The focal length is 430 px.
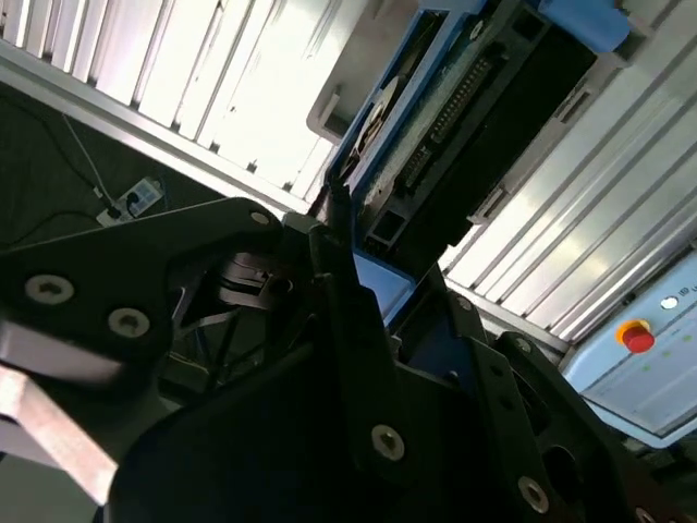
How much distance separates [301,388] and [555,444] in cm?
6.0

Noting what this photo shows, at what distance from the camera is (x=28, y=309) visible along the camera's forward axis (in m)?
0.060

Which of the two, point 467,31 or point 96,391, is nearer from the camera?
point 96,391

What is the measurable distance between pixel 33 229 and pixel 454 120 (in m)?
1.659

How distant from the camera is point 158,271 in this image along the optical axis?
0.253 ft

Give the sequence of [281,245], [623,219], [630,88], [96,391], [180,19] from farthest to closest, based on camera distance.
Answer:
[623,219]
[630,88]
[180,19]
[281,245]
[96,391]

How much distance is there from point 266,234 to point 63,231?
5.164 ft

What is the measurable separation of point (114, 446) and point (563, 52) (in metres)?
0.114

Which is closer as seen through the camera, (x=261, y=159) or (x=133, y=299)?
(x=133, y=299)

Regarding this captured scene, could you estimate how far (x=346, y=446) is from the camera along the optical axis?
0.203 feet

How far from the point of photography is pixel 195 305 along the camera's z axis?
0.327ft

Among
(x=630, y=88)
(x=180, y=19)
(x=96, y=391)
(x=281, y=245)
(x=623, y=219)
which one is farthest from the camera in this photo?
(x=623, y=219)

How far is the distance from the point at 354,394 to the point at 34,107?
1.500 metres

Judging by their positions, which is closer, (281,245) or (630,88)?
(281,245)

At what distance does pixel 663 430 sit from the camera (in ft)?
1.892

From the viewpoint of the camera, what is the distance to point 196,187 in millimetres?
1315

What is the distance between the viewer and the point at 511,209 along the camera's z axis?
0.448m

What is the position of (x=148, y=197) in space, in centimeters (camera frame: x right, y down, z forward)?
(-60.7, -19.0, 132.1)

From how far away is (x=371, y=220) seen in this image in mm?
121

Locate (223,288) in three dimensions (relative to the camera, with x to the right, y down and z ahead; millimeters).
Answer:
(-29, 7, 104)

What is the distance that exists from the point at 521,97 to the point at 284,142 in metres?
0.338

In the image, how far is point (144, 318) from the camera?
6.7 centimetres

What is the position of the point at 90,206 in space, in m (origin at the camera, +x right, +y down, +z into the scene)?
(-0.802, -0.166, 1.345)
